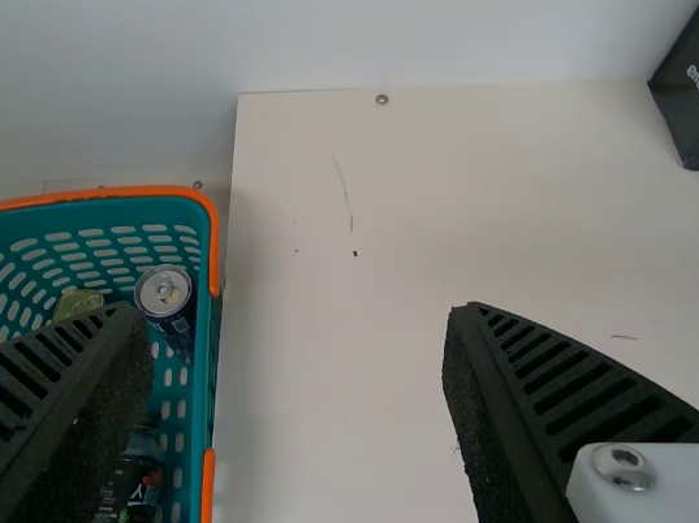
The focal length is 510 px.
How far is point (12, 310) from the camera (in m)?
0.529
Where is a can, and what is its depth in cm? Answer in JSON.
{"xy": [165, 294], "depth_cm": 47.1}
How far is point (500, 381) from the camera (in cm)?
9.2
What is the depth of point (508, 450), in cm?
7.8
